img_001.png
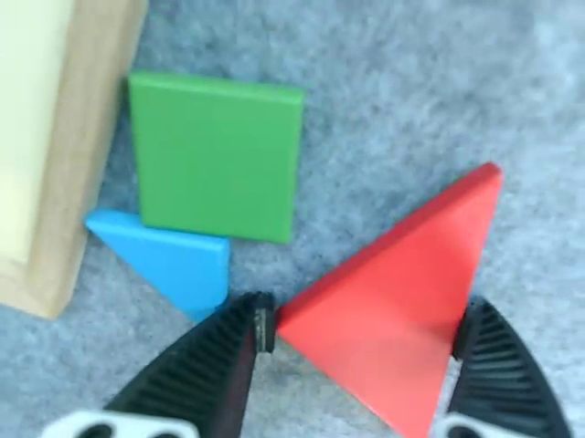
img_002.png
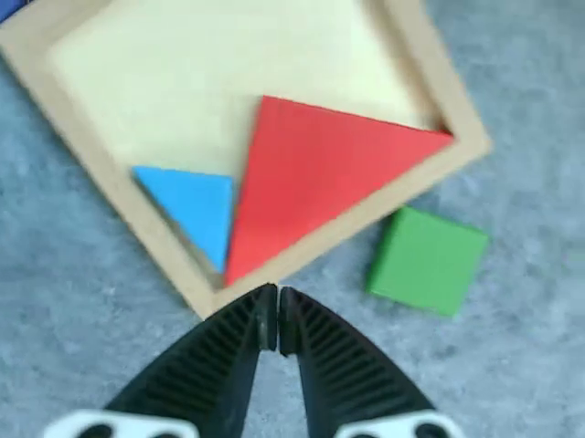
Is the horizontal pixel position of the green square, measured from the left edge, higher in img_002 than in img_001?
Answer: yes
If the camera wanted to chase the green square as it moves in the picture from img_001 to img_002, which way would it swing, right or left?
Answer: right
